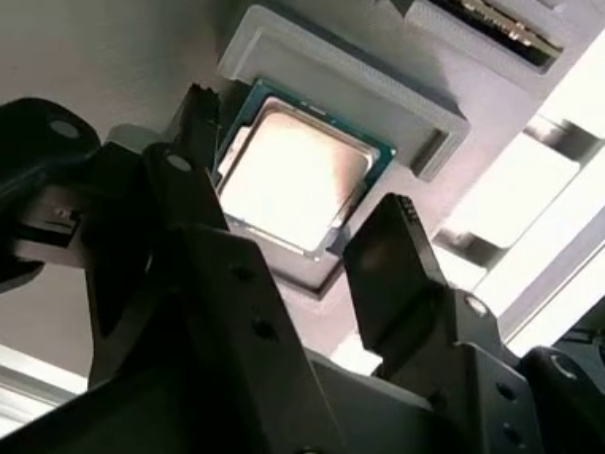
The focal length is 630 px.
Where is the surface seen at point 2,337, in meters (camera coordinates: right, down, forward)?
(-0.095, 0.035, 0.192)

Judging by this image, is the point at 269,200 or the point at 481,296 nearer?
the point at 269,200

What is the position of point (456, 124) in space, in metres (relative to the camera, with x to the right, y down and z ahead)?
(0.035, -0.023, 0.146)

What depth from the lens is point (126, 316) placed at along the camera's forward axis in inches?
3.96

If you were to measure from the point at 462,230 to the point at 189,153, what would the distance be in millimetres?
97

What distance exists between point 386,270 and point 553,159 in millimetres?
65

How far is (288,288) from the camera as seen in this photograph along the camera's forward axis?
0.559 feet

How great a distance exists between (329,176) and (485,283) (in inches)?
2.86

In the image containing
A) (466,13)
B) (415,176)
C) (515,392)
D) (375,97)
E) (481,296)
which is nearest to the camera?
(515,392)

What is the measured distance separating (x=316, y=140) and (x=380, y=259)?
0.031 meters

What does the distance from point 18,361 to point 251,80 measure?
0.435 feet

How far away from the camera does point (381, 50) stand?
0.147 metres

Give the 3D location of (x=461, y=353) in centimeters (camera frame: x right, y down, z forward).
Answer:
(2.5, 2.0, 10.2)

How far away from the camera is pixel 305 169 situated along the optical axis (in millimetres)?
149

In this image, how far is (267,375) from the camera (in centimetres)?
7.3

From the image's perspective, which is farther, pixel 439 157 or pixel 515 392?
pixel 439 157

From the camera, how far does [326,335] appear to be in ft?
0.640

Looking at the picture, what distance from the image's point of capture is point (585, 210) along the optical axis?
18.3cm

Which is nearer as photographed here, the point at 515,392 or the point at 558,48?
the point at 515,392

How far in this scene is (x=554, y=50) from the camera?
12.4 cm

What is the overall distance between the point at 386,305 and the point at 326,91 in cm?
4.9

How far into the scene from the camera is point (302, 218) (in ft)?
0.512

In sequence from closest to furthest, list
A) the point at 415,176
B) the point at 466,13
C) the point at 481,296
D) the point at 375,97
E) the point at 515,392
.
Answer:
the point at 515,392 → the point at 466,13 → the point at 375,97 → the point at 415,176 → the point at 481,296
